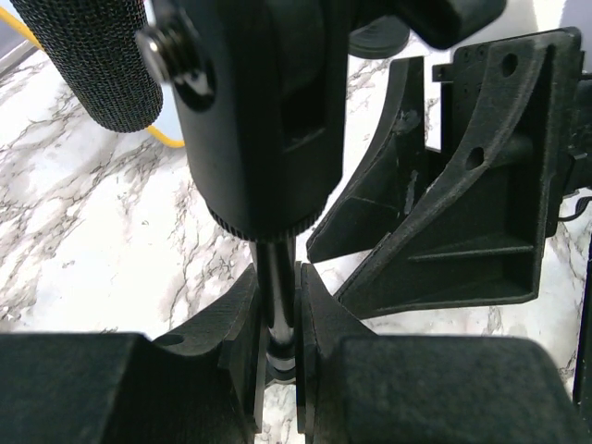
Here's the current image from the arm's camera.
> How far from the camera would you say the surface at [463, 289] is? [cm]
15.8
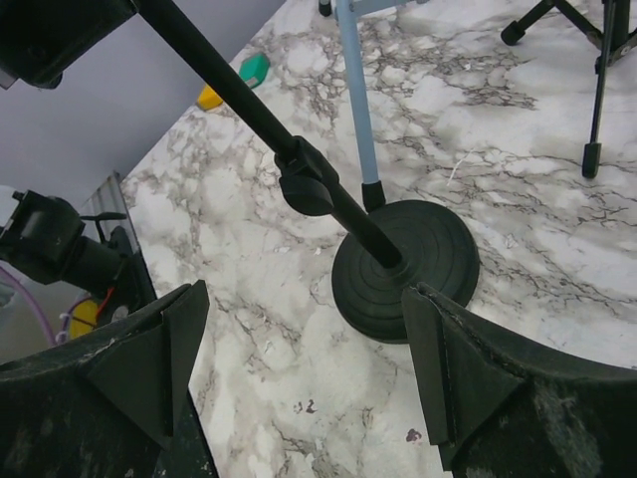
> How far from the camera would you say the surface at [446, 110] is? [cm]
35.1
